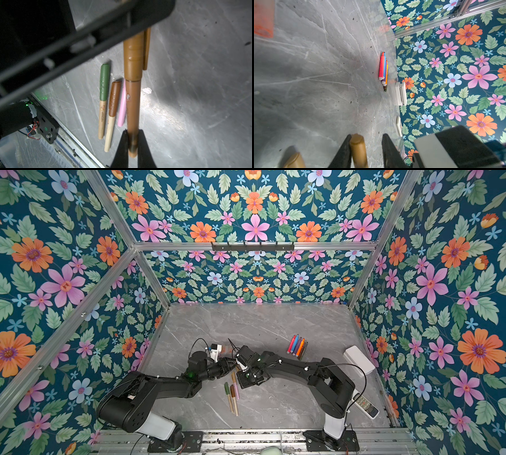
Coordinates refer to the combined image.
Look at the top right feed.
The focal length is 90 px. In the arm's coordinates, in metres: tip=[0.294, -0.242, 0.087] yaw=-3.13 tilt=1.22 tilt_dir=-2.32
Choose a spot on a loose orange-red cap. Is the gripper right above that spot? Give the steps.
Loose orange-red cap: at (260, 19)
Spot straight below the gripper: (317, 134)
Error right in the image ~ -0.079 m
Error up in the image ~ 0.094 m
Image right, in the arm's axes = (cos(yaw), sin(yaw)) = (cos(-3.13), sin(-3.13)) = (-1.000, -0.012)
Image up, in the arm's axes = (-sin(yaw), cos(yaw)) = (0.012, -1.000)
Move = error right * image right + error up * image up = -0.079 * (-1.000, -0.012) + 0.094 * (0.012, -1.000) = (0.080, -0.093) m
New position = tip + move = (0.294, -0.242) + (0.080, -0.093) = (0.374, -0.335) m
Length of the move = sqrt(0.080**2 + (-0.093)**2) = 0.123 m
Lined up (within 0.02 m)? 0.123 >= 0.02, so no
